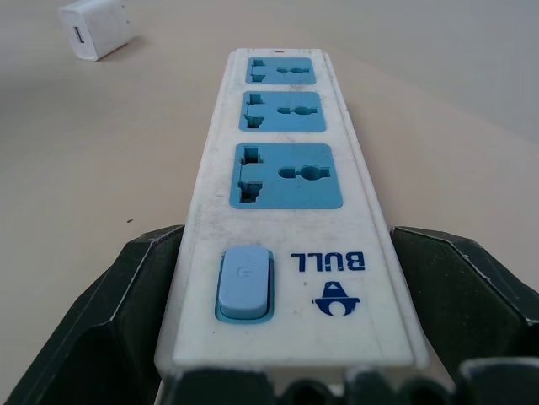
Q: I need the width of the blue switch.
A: 1.0 centimetres
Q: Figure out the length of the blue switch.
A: 1.6 centimetres
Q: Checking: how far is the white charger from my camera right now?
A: 22.0 centimetres
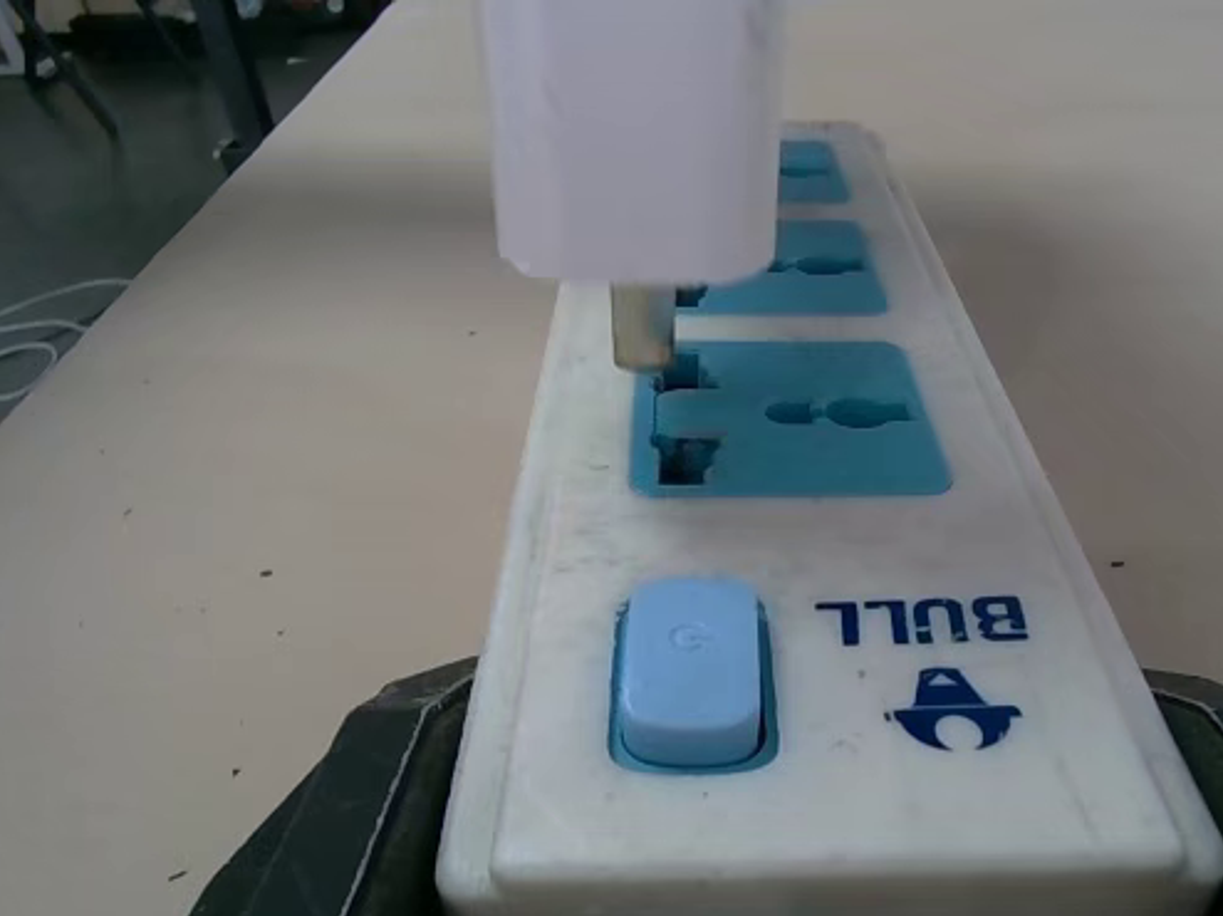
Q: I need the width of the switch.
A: 1.0 centimetres
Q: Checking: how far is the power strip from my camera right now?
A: 7.8 centimetres
